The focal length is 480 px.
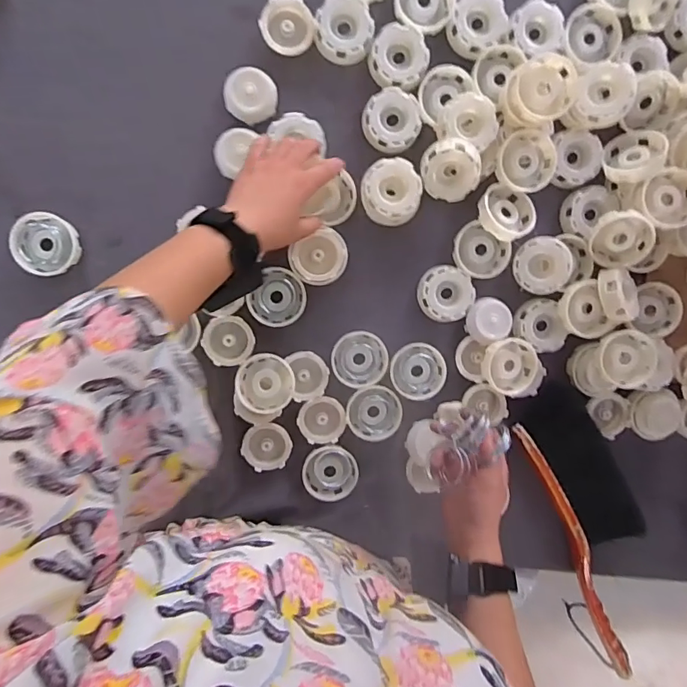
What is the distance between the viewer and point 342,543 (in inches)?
19.40

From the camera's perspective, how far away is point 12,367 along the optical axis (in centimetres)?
28.5

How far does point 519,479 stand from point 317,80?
537 millimetres

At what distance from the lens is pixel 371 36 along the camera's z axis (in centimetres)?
51.6

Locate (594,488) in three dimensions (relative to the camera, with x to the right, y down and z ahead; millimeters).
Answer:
(295, 170, 560)

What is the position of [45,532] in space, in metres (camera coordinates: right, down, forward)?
(-0.140, 0.089, 0.224)

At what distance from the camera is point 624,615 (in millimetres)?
1414

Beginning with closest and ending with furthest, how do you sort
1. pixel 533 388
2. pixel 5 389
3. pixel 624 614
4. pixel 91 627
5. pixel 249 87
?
pixel 91 627
pixel 5 389
pixel 249 87
pixel 533 388
pixel 624 614

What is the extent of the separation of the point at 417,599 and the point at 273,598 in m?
0.113

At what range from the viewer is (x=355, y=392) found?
1.829ft

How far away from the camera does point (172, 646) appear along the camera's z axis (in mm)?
212

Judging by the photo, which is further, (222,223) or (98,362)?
(222,223)

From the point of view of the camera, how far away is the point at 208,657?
219mm

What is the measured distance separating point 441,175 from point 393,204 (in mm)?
65

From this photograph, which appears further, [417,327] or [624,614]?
[624,614]

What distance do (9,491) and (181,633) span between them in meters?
0.106

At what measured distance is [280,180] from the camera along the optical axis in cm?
44.4

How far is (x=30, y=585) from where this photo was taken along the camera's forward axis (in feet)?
0.664

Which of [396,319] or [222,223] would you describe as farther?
[396,319]

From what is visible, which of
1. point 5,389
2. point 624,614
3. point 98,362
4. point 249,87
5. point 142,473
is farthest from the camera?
point 624,614

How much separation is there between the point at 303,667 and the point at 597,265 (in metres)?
0.513

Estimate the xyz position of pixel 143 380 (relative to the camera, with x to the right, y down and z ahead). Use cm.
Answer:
(-14.1, 2.6, 33.5)

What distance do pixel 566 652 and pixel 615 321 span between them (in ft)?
4.282
